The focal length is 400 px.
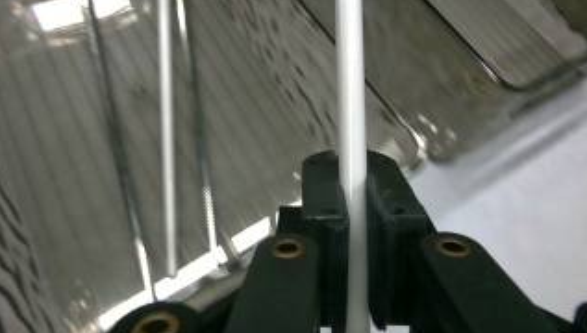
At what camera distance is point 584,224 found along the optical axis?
0.226 metres

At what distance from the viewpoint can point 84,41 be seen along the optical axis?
0.247 m

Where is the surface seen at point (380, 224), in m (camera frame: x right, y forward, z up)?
(0.018, 0.081, -0.012)

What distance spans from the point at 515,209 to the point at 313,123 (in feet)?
0.417

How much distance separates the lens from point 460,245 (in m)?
0.072

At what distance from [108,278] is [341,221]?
0.489 ft

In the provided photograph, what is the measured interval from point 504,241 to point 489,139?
65 mm

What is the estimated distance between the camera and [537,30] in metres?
0.293

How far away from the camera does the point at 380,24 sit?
0.720ft

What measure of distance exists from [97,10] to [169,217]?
0.152 metres

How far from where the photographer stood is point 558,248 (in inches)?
8.58

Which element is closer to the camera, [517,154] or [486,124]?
[486,124]

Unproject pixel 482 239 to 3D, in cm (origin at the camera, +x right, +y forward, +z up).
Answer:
(10.4, 21.6, -4.0)

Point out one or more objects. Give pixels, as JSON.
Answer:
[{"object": "chopstick", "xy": [349, 73]}]

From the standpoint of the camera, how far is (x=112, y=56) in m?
0.245

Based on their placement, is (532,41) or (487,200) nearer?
(487,200)

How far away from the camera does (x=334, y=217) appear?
0.080 metres

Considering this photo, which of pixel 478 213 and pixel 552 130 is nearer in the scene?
pixel 478 213
